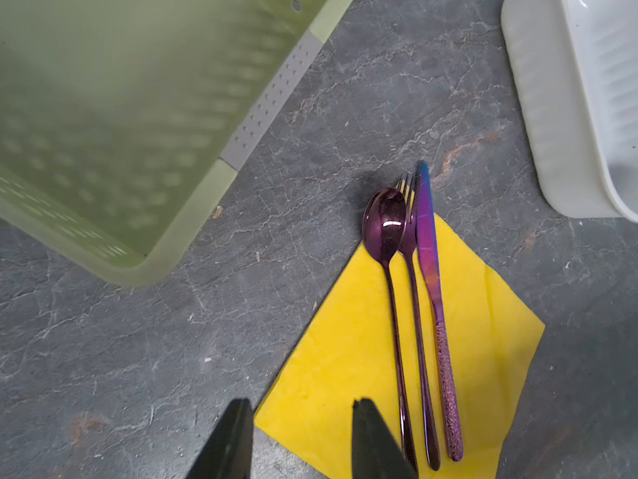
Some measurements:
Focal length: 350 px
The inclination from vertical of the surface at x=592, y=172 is 12°.
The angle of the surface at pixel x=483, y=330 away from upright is 89°.
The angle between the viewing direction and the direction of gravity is 23°.
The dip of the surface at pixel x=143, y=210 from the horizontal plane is 1°.
